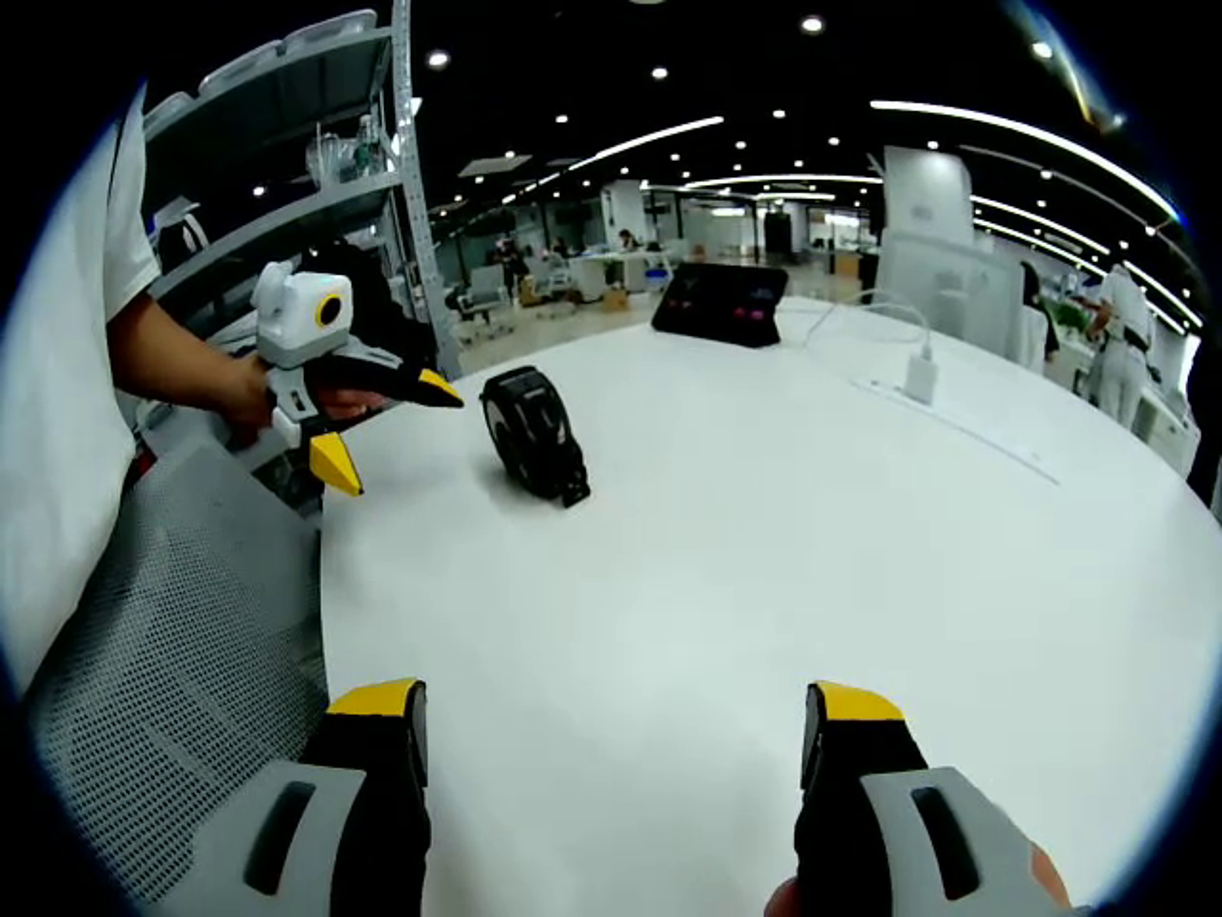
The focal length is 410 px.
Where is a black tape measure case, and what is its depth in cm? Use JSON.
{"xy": [524, 409], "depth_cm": 27.4}
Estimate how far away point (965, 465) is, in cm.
26.5
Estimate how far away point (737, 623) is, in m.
0.19
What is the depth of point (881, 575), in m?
0.20
